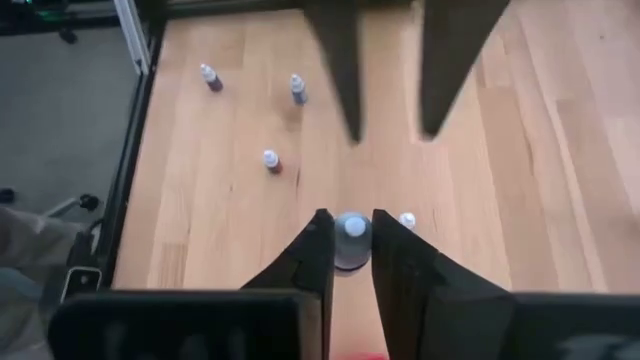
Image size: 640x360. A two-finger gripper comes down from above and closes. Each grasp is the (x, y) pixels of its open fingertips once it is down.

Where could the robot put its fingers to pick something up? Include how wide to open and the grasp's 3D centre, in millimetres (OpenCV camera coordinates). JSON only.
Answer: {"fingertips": [[257, 165], [292, 164]], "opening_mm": 46, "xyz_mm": [-57, -19, 413]}

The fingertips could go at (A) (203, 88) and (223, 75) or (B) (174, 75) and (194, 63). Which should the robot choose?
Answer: A

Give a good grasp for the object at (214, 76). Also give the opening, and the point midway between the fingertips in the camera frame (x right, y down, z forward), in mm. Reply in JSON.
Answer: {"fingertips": [[194, 84], [233, 79]], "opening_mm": 59, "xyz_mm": [-152, -141, 467]}

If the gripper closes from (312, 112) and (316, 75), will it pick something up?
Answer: No

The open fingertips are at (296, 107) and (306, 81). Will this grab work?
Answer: Yes

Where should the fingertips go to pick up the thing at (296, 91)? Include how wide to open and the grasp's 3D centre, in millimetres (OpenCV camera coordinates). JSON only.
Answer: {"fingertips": [[286, 97], [312, 90]], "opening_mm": 38, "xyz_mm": [-28, -118, 447]}

